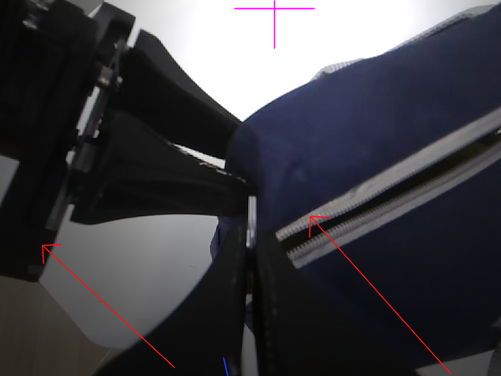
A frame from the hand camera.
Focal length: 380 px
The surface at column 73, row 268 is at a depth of 17.3 in.
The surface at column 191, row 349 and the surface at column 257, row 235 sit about 2.0 in from each other.
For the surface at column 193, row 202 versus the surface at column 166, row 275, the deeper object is the surface at column 166, row 275.
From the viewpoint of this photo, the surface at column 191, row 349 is 2.4 in away.
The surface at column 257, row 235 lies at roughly 4.3 in from the camera.
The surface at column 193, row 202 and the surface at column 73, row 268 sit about 13.5 in from each other.
